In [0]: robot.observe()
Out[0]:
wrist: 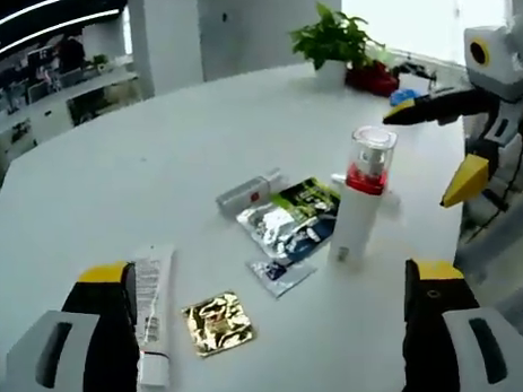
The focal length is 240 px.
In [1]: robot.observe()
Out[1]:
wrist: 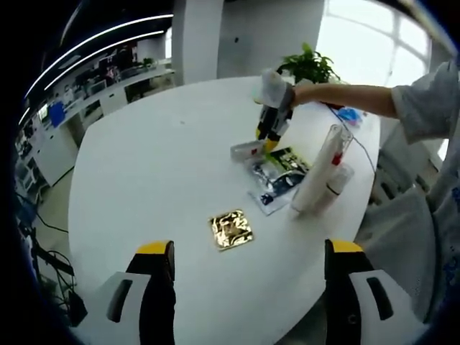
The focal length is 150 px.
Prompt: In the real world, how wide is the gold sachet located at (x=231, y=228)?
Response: ~6.3 centimeters

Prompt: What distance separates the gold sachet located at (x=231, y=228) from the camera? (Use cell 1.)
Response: ~24.7 centimeters

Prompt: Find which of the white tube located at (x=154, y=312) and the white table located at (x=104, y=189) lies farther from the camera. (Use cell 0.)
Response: the white table

